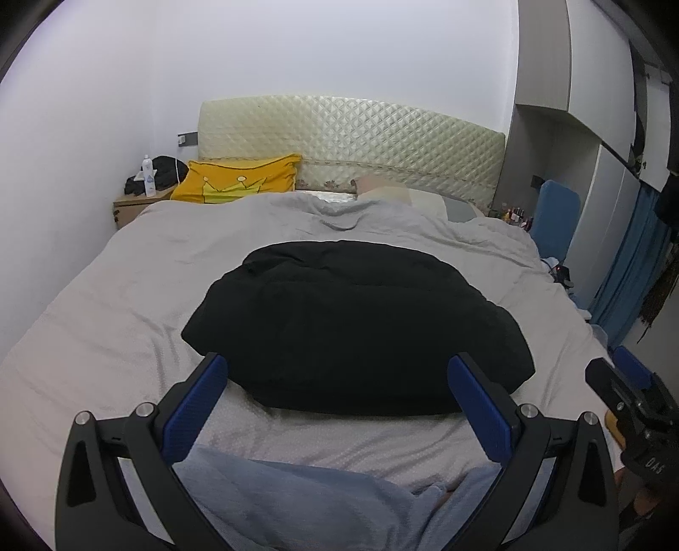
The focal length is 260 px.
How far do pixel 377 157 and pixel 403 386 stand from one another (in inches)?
48.55

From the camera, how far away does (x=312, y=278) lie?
392mm

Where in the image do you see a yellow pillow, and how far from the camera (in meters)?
(238, 182), 1.122 meters

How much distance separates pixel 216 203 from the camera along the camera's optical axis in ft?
3.45

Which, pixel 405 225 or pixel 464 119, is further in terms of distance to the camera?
pixel 464 119

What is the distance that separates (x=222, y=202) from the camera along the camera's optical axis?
1051mm

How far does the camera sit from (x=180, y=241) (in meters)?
0.73

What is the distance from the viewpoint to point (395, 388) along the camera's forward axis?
312 mm

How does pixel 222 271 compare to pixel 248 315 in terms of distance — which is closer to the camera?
pixel 248 315

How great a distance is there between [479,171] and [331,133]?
33.75 inches

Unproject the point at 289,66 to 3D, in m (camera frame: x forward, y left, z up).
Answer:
(1.033, 0.254, 1.149)

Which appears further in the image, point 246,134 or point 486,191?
point 486,191

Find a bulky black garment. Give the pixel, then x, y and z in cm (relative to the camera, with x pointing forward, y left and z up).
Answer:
(352,331), at (32.9, -2.1, -6.5)

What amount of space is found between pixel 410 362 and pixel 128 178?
5.686 feet

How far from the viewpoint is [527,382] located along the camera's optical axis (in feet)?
1.33

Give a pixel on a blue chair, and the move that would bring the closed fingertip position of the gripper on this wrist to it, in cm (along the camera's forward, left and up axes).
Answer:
[556,216], offset (82.6, -113.2, 36.2)

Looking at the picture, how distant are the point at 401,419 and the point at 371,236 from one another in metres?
0.63

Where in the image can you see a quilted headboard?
(352, 140)

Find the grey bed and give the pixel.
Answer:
[106, 322]

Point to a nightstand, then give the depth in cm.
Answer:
(132, 204), 104.0 cm

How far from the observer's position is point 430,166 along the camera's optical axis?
1.25m

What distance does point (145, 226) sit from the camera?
787mm

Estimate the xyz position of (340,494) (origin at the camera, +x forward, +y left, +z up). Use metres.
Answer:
(0.236, -0.004, -0.260)
